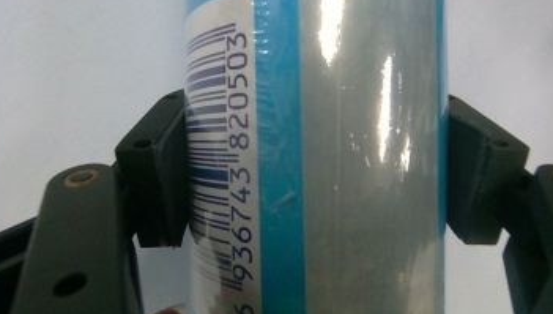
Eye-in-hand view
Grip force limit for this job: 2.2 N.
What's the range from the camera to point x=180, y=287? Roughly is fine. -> 13 cm, roughly.
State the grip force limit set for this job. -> The grip force limit is 2.2 N.
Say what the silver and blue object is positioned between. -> It is between the two black gripper fingers.
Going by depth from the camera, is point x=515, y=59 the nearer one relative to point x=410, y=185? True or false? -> False
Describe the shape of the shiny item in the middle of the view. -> Roughly cylindrical
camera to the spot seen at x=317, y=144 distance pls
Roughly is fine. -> Close to 7 cm.
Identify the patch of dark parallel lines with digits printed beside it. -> It is a barcode printed on a white label.
